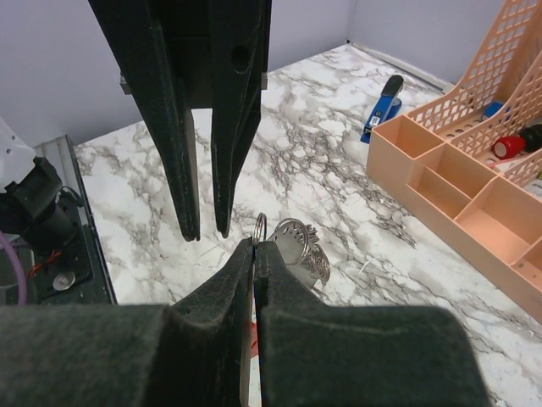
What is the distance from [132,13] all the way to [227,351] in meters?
0.116

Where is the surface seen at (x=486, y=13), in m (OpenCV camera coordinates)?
(0.380, -0.339, 0.585)

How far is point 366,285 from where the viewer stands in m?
0.421

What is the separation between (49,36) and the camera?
1.904ft

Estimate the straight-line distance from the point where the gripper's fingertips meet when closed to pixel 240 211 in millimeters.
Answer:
373

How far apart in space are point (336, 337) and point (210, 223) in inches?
19.24

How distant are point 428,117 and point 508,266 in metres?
0.269

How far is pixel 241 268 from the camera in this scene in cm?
10.5

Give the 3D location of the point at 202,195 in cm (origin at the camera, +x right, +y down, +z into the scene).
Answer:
(-11.5, -1.6, 55.0)

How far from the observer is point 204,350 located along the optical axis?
1.85 inches

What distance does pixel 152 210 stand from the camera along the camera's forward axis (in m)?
0.539

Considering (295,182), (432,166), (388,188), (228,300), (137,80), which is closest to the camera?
(228,300)

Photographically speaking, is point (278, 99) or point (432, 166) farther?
point (278, 99)

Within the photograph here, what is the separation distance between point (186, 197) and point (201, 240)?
353 mm

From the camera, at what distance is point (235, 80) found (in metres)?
0.131

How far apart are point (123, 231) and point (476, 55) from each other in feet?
1.969

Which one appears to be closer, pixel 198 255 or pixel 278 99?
pixel 198 255

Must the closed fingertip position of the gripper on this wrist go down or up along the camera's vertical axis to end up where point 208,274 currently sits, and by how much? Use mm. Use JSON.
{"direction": "down", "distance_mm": 75}

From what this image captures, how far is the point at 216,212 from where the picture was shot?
0.503 feet

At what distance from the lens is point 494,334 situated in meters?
0.368

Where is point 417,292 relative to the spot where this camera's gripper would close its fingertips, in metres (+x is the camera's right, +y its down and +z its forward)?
(0.186, 0.090, 0.258)

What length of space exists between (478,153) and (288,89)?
15.92 inches

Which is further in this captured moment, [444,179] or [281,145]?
[281,145]

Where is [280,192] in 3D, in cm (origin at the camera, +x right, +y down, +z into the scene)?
(1.3, -2.0, 53.9)

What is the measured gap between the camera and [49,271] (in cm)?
47.1

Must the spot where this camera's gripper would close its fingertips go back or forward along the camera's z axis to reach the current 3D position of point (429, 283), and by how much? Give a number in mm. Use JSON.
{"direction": "forward", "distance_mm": 265}

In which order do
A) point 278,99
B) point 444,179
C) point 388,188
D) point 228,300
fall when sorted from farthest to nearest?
point 278,99 → point 388,188 → point 444,179 → point 228,300
